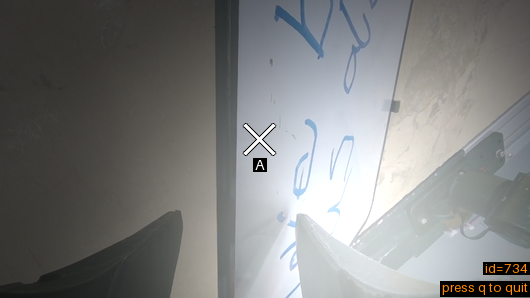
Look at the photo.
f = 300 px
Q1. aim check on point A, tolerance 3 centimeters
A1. No

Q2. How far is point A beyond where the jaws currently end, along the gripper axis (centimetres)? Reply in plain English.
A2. Something like 0.7 centimeters.

